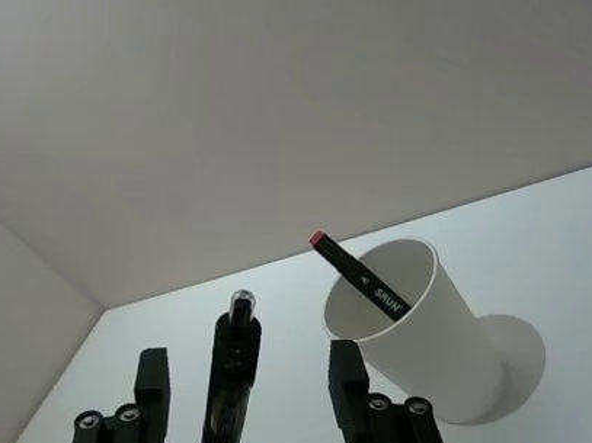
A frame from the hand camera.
Between the spot at pixel 514,389 and the spot at pixel 207,228, the one more in the foreground is the spot at pixel 514,389.
The distance between the lens and the spot at pixel 514,323 is 17.8 inches.
The picture puts the spot at pixel 476,209 at a depth of 22.7 inches.
Straight-line distance, the spot at pixel 297,392 to the spot at pixel 476,209: 9.7 inches.
The vector from the spot at pixel 514,323 to the spot at pixel 514,389 has a length of 2.2 inches.
The picture puts the spot at pixel 229,427 at a depth of 5.7 inches.
